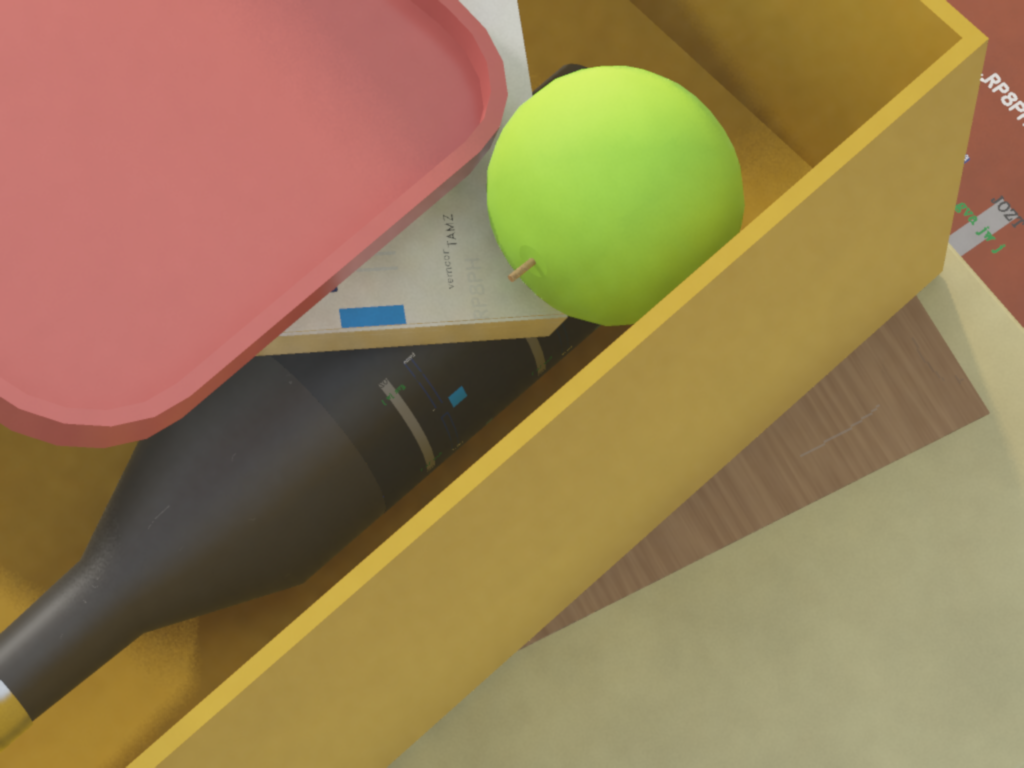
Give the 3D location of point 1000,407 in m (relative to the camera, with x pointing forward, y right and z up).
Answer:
(1.311, 0.169, -0.008)

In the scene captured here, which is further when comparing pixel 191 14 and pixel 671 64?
pixel 671 64

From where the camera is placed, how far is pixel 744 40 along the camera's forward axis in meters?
1.314

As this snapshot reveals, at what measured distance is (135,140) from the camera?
1182mm

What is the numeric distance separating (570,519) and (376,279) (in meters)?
0.099

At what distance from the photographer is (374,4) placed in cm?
124.2

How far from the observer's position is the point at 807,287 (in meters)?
1.224

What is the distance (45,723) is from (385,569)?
0.205 meters

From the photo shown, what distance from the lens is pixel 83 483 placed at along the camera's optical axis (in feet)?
4.274

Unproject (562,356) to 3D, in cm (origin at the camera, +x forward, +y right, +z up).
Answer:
(128.3, 1.7, 0.9)

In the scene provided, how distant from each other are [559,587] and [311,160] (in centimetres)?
17.2

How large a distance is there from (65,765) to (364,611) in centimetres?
18.2

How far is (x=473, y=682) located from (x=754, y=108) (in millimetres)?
236

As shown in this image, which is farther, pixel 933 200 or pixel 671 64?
pixel 671 64

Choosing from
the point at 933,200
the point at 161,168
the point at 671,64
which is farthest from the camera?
the point at 671,64

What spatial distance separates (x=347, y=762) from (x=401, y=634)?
7.4 cm

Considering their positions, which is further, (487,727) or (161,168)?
(487,727)

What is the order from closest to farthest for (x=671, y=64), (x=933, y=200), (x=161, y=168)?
(x=161, y=168) < (x=933, y=200) < (x=671, y=64)

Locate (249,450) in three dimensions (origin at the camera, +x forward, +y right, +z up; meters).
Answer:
(1.225, -0.085, -0.021)

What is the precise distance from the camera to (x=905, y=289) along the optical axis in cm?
131.2

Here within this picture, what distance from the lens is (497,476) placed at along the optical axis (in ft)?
3.699

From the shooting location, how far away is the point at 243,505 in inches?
48.16

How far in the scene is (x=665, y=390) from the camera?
119.0 cm
